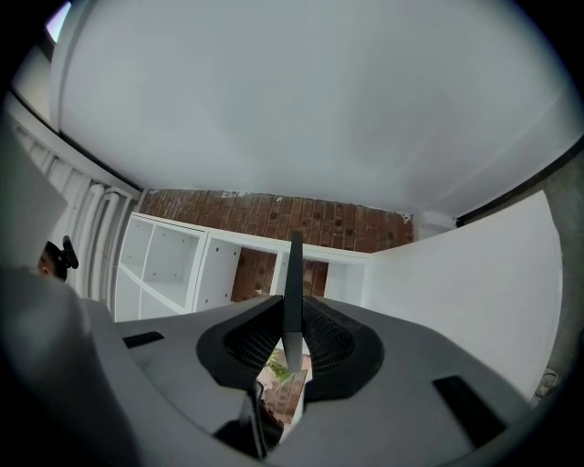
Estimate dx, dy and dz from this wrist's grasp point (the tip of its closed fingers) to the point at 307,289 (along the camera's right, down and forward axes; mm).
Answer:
(71, 239, 531)

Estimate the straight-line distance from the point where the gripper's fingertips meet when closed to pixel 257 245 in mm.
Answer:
305

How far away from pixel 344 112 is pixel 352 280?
1.657ft

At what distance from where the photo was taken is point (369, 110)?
25.8 centimetres

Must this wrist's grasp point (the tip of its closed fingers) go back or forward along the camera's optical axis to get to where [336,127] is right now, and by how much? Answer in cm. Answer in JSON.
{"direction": "forward", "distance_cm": 22.7}

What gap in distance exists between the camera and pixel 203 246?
0.407 metres

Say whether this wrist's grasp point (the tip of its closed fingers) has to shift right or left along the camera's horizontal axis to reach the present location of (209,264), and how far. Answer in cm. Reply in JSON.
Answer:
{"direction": "left", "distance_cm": 28.0}

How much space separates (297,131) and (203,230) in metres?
0.442

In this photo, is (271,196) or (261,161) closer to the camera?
(261,161)

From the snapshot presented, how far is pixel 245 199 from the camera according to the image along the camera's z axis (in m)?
0.808

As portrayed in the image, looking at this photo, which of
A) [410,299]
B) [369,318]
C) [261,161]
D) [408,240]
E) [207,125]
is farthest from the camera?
[408,240]

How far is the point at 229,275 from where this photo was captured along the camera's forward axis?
0.549 metres

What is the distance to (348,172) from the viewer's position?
51.2 centimetres

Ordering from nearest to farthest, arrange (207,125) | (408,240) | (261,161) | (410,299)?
(410,299) < (207,125) < (261,161) < (408,240)

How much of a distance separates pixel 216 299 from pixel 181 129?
67.7 centimetres

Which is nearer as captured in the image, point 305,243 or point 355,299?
point 355,299

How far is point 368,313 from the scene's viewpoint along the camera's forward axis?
0.069 m

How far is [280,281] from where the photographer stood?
0.389 metres

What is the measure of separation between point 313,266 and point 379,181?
494 mm

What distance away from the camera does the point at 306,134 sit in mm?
380

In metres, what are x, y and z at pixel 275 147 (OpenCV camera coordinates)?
(-0.067, -0.297, 0.452)

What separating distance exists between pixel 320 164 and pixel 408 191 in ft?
1.418

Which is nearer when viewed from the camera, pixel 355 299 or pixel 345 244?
pixel 355 299

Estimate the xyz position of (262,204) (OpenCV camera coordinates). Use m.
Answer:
(-0.184, -0.146, 0.786)

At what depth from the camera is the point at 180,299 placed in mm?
405

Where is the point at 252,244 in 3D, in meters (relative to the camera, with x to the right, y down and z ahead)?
(-0.123, 0.045, 0.396)
